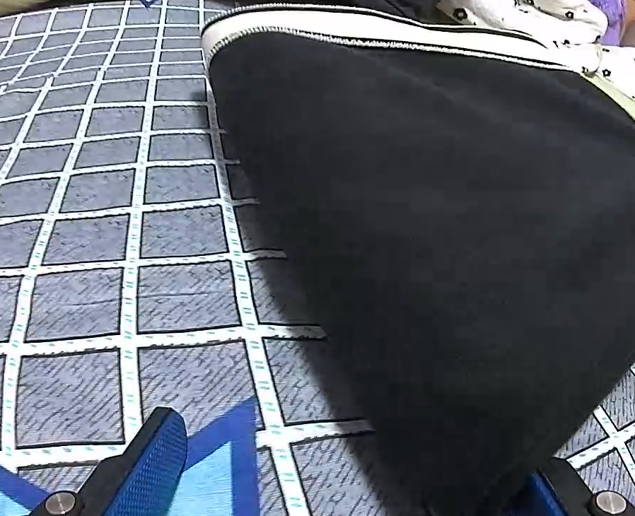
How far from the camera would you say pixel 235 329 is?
14.5 centimetres

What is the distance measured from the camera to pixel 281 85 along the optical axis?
183 mm

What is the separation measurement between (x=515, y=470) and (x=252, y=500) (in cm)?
6.8

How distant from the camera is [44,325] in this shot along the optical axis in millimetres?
129

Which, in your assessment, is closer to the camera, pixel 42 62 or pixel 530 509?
pixel 530 509

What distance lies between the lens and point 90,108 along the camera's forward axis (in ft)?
0.82

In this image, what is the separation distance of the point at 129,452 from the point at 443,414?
7.5 centimetres

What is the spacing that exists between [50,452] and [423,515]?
110mm

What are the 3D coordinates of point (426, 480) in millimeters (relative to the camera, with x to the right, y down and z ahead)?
(26, 54, 93)

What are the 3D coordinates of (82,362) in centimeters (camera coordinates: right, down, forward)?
(-7.6, 3.2, 12.3)

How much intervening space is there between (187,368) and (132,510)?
0.06 metres

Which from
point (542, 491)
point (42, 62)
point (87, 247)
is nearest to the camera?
point (542, 491)

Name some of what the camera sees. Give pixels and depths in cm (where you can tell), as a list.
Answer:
- white waistband (343,30)
- checked bed sheet (25,245): 15.6 cm
- black pants (456,245)

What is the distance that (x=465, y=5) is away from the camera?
65.7 centimetres

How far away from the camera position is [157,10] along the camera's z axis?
0.40 metres

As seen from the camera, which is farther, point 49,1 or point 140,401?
point 49,1

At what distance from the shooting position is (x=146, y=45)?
1.140 feet

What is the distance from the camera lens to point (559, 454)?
0.12m
